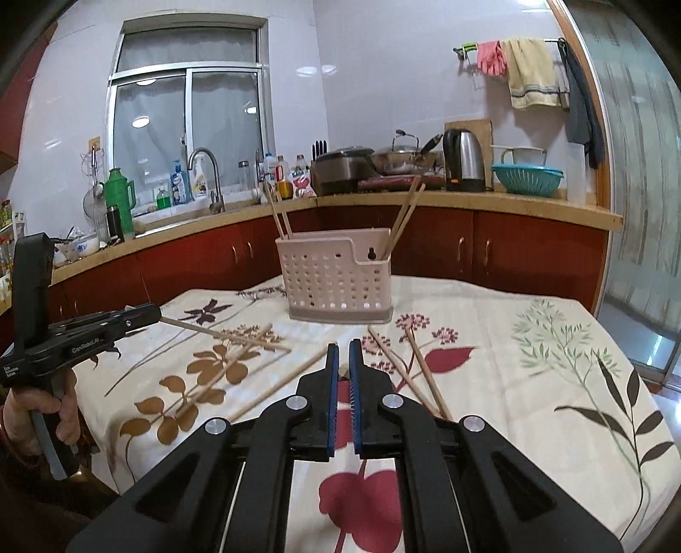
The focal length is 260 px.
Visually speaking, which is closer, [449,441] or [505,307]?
[449,441]

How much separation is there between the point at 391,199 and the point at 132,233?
110.4 centimetres

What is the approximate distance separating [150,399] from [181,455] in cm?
33.8

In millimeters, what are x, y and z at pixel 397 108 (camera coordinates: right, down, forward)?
(314, -1016, 1212)

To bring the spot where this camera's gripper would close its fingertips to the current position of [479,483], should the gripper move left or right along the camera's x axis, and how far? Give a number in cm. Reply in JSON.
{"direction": "right", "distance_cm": 3.0}

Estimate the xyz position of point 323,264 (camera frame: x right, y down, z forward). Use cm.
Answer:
(-3.0, -3.5, 40.5)

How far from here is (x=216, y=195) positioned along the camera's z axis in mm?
1216

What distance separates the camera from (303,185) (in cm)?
131.5

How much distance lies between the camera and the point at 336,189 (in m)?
1.19

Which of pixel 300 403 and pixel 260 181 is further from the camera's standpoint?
pixel 260 181

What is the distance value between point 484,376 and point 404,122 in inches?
55.33

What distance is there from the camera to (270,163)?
1369 mm

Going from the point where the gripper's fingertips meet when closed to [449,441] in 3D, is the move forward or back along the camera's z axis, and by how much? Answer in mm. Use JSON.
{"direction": "back", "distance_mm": 69}

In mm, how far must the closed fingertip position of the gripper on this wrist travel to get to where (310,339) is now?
280

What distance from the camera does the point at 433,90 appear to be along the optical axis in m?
1.00

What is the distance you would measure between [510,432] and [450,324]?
0.22 meters

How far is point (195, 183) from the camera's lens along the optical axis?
4.089 feet

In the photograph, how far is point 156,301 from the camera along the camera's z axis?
75.5cm

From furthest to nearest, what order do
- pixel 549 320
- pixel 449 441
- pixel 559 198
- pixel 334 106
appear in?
pixel 334 106
pixel 559 198
pixel 549 320
pixel 449 441

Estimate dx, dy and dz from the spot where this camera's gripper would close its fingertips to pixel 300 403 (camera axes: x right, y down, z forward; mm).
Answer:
(-14, 0, -54)

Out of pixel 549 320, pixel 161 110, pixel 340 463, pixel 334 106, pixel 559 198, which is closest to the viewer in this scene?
pixel 340 463

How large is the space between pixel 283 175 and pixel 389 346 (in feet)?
4.24

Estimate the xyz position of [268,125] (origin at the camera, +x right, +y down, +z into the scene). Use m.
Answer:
(-0.493, -1.082, 1.455)

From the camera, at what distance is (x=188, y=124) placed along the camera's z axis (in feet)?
3.77

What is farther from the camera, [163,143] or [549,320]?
[163,143]

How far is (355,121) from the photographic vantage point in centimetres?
146.8

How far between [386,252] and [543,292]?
47.1 cm
